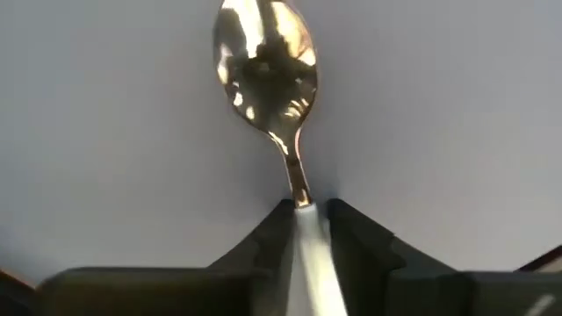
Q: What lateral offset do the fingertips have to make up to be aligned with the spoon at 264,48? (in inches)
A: left by 0.6in
